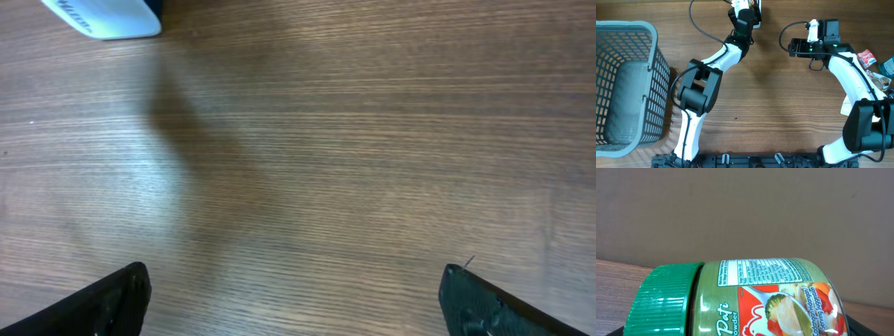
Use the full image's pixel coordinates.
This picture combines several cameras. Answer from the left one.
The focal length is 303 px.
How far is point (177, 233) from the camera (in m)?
0.236
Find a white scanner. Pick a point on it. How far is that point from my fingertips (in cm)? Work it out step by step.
Where the fingertips would meet: pixel (294, 278), depth ≈ 9.5 cm
White scanner: pixel (102, 17), depth ≈ 24.3 cm
Ahead = object depth - fingertip depth = 24.3 - 9.5 = 14.8 cm
Right of the fingertips ≈ -15.6 cm
Down from the fingertips ≈ -15.7 cm
Total distance = √(ahead² + right² + down²) = √(14.8² + (-15.6)² + (-15.7)²) = 26.6 cm
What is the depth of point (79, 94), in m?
0.281
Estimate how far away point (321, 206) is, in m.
0.210
